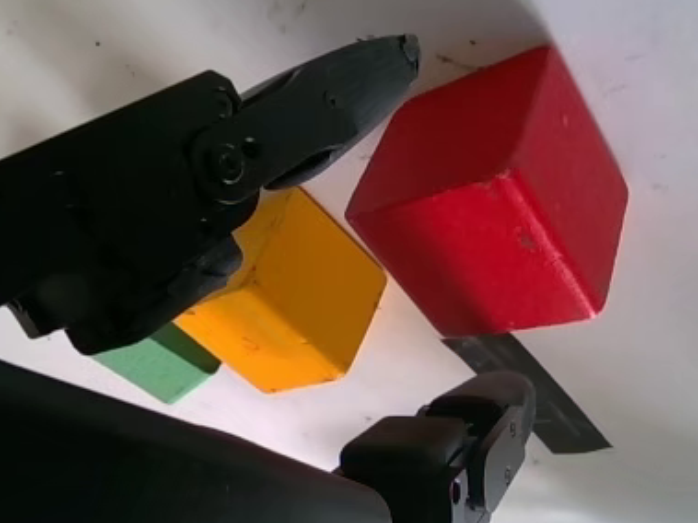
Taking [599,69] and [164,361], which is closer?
[599,69]

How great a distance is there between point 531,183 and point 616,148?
0.174ft

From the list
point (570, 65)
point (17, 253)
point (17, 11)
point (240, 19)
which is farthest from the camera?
point (17, 11)

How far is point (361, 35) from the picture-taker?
192mm

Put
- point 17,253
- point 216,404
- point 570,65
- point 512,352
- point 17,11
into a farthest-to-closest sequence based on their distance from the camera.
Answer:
point 216,404, point 512,352, point 17,11, point 570,65, point 17,253

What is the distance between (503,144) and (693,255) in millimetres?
88

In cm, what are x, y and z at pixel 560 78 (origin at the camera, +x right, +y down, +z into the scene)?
(5.0, -4.3, 17.4)

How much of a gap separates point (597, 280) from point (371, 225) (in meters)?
0.054

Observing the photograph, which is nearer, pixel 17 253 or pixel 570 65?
pixel 17 253

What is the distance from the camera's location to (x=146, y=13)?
211 mm

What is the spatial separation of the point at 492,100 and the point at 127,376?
7.65 inches

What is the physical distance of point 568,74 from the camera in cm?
17.8

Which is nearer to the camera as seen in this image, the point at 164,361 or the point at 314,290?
the point at 314,290

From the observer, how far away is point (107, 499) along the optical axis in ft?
0.197

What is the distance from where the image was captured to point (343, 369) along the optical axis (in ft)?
0.759

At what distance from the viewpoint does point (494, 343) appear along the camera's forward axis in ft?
0.886

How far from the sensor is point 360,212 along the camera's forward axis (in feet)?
0.561

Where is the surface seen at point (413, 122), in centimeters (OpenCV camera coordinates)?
(1.6, -3.5, 18.8)

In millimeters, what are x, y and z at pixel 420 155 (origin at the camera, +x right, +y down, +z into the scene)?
(17, -25, 173)

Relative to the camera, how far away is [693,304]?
0.732ft

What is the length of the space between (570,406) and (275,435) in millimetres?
184

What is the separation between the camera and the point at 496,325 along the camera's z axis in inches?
7.17

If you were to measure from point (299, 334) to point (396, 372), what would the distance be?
0.322ft
